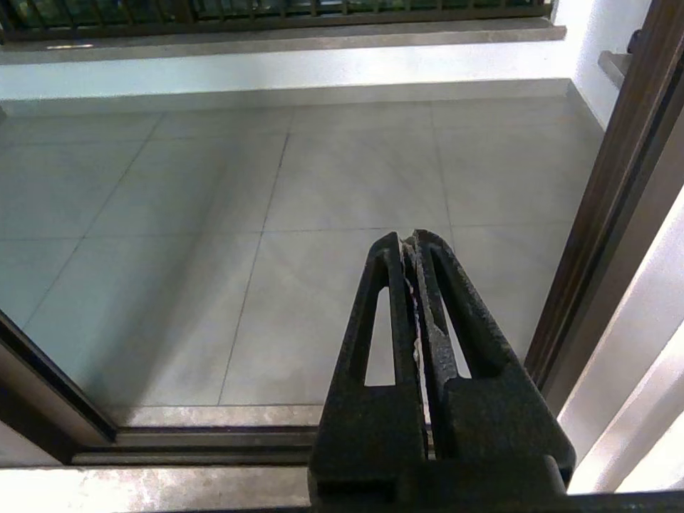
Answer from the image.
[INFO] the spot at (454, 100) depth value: 1.942m
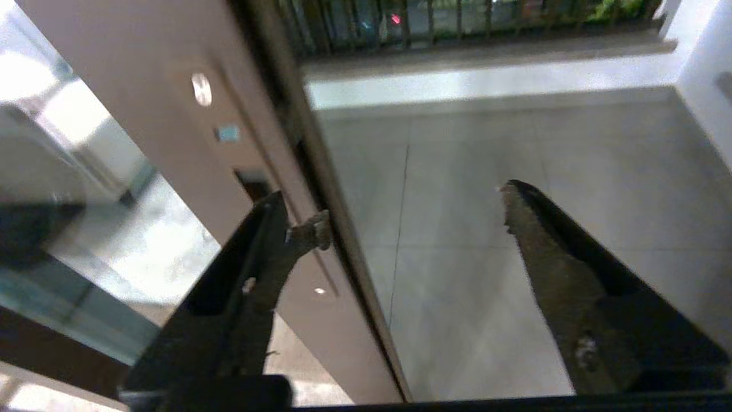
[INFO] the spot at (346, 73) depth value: 1.876m
